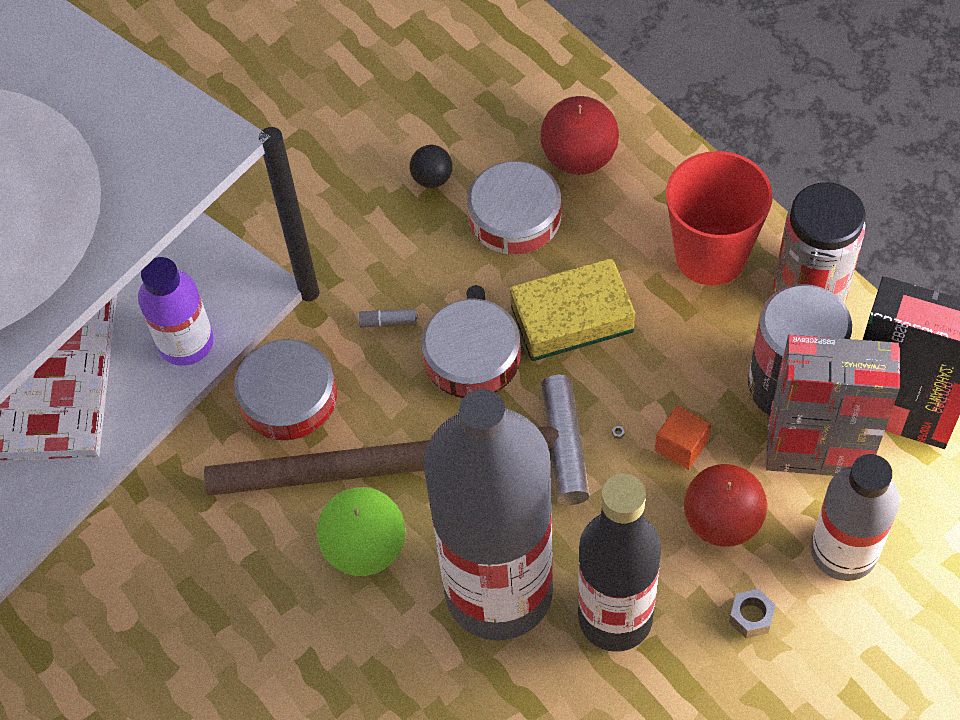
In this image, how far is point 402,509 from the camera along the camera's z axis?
4.656ft

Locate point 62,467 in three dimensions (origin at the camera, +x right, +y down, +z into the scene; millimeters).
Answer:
(-354, 91, 1439)

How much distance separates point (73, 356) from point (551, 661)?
0.492 meters

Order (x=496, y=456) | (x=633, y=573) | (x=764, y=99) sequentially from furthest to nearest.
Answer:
1. (x=764, y=99)
2. (x=633, y=573)
3. (x=496, y=456)

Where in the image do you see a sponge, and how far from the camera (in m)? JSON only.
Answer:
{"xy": [572, 309], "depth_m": 1.470}

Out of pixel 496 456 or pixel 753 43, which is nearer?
pixel 496 456

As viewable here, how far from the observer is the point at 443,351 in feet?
4.765

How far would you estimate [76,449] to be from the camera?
142.9 centimetres

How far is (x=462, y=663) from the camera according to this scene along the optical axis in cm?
135.0

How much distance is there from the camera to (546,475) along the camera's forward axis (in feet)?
3.835

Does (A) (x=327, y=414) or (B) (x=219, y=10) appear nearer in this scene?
(A) (x=327, y=414)

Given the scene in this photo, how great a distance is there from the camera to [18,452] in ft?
4.696

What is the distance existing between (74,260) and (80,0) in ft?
1.819

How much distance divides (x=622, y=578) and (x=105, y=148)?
0.522 meters

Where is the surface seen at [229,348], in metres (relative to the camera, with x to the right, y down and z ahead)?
(-0.220, -0.010, 1.490)

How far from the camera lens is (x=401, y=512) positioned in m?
1.418

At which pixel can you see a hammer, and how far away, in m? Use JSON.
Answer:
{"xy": [411, 457], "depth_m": 1.416}

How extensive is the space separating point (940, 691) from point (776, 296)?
33.6 centimetres

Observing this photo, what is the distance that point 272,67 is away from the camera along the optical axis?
1660 mm
